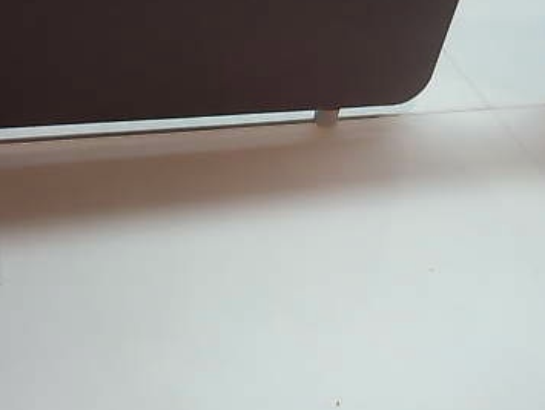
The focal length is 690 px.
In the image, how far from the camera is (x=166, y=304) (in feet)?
1.676

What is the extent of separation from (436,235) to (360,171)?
0.328ft

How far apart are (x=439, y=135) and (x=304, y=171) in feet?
0.547

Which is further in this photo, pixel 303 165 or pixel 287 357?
pixel 303 165

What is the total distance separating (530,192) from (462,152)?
0.079m

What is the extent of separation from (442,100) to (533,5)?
33.2 cm

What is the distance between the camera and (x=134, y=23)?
55.4cm

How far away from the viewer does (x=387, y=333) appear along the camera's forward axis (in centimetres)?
51.6

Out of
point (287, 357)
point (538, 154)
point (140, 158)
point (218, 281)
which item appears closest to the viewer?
point (287, 357)

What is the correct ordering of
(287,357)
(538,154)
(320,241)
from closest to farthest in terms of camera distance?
1. (287,357)
2. (320,241)
3. (538,154)

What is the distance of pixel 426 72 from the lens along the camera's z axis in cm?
68.5

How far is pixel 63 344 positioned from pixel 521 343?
0.336 meters

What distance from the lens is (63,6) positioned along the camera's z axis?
52.9 centimetres

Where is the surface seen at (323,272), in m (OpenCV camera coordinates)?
(0.040, 0.054, 0.553)

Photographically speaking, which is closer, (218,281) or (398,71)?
(218,281)

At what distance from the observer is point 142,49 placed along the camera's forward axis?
573 millimetres

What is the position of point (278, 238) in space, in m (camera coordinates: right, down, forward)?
(0.005, 0.028, 0.575)

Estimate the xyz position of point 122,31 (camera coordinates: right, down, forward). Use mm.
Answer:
(-114, -133, 555)

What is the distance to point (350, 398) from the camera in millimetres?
471

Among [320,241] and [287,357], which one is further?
[320,241]

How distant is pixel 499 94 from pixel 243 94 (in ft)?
1.088

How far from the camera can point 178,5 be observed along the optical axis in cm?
55.4

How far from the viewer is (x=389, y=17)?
621 mm
